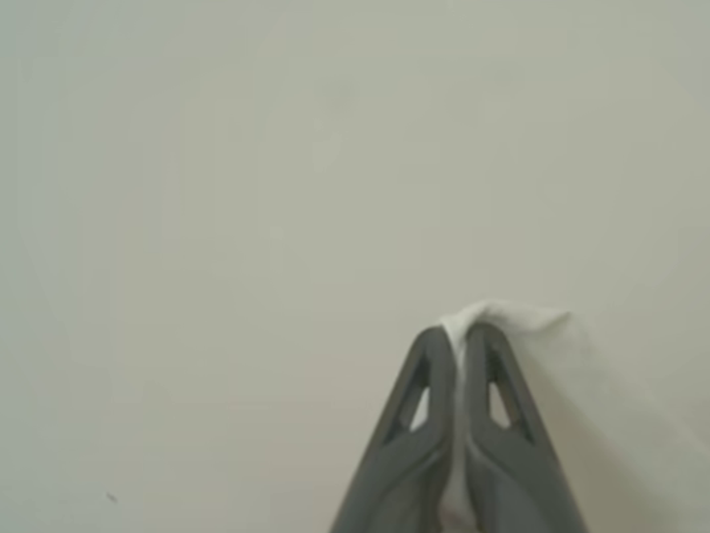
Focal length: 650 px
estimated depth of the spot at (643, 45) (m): 0.314
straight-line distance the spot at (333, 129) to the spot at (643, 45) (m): 0.165
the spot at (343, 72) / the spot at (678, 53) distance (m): 0.171
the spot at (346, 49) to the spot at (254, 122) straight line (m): 0.063
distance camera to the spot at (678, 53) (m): 0.310
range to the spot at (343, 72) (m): 0.354
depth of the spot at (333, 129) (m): 0.363
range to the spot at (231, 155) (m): 0.379
